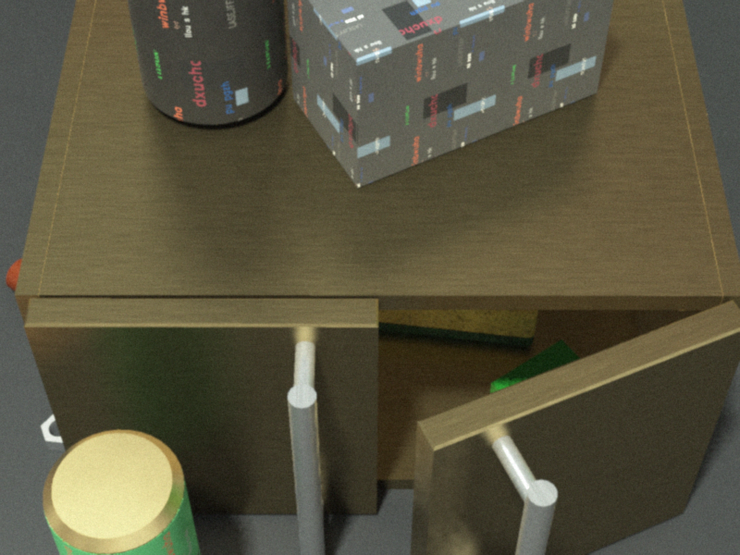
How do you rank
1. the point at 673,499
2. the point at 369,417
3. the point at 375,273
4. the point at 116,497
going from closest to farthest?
the point at 116,497 < the point at 375,273 < the point at 369,417 < the point at 673,499

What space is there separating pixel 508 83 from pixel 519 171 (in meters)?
0.038

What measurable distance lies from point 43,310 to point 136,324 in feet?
0.125

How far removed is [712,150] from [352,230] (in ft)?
0.532

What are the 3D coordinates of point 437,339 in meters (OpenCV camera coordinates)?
(0.035, 0.032, 0.701)

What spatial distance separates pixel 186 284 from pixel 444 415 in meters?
0.119

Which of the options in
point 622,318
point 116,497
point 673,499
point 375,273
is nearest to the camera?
point 116,497

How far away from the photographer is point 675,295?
0.536m

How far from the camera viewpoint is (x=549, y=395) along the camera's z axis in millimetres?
507

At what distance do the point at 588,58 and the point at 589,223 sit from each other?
0.077 m

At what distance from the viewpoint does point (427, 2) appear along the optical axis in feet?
1.758

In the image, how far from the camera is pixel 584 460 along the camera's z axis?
0.554 m

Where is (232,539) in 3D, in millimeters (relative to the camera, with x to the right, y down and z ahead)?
(-65, 124, 640)

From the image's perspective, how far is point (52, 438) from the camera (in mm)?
665

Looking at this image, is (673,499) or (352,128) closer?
(352,128)

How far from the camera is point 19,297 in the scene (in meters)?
0.537

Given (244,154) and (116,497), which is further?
(244,154)

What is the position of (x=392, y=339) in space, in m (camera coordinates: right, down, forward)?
(0.012, 0.032, 0.701)

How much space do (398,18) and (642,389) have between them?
0.571 feet

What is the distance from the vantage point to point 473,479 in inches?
20.62

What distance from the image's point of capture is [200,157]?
0.583m

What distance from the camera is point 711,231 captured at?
0.556 metres

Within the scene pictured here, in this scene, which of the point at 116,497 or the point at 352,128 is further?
the point at 352,128
